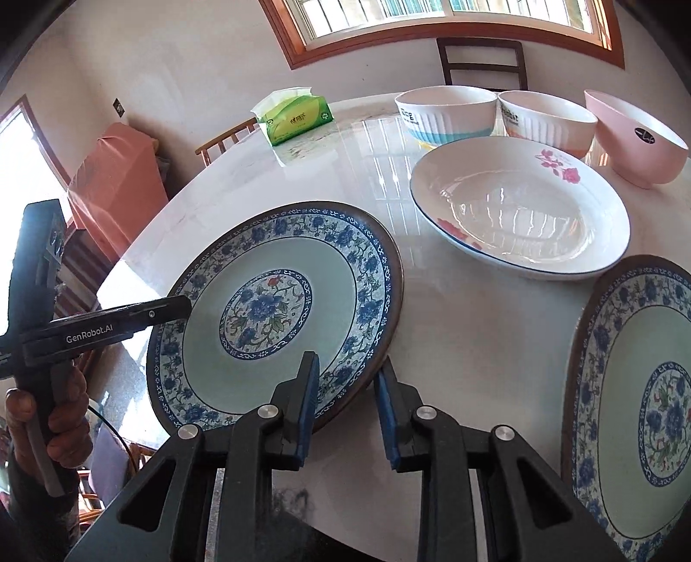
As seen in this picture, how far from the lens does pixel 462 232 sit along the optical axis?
0.166 meters

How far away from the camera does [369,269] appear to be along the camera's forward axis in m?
0.151

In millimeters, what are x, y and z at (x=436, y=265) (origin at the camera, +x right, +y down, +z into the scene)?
(58, -18, 161)

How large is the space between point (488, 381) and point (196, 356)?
18.1 cm

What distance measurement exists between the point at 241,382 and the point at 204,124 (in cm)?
190.8

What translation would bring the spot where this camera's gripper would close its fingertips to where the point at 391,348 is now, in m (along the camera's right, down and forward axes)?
(0.024, -0.008, 0.008)

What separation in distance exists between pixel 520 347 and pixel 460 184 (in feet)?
0.473

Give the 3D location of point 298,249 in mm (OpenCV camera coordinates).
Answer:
(-34, -33, 194)

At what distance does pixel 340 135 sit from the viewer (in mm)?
369

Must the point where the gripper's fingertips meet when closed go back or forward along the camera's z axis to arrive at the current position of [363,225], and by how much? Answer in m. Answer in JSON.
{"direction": "forward", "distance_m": 0.037}

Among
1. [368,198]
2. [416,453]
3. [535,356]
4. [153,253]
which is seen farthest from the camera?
[153,253]

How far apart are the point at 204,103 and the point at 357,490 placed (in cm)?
192.8

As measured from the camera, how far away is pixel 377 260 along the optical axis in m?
0.148

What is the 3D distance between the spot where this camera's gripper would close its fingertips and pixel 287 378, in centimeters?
3.6

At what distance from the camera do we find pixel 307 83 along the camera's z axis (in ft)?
3.208

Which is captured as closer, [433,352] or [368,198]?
[433,352]

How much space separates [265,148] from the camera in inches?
18.11

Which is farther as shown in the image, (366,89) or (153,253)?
(366,89)

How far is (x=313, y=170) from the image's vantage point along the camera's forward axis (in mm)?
304

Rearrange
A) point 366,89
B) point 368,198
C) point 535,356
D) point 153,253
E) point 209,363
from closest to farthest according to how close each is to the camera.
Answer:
point 535,356
point 209,363
point 368,198
point 153,253
point 366,89

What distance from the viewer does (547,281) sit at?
0.416 feet

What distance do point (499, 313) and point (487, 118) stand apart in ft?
0.650

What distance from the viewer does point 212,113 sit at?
4.130ft

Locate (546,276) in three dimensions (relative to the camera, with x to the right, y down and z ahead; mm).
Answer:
(99, -8, 103)

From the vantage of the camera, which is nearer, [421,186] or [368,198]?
[421,186]

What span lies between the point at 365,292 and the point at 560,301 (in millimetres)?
117

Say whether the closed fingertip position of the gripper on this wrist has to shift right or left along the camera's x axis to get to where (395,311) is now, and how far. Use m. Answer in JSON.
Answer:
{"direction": "right", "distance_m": 0.022}
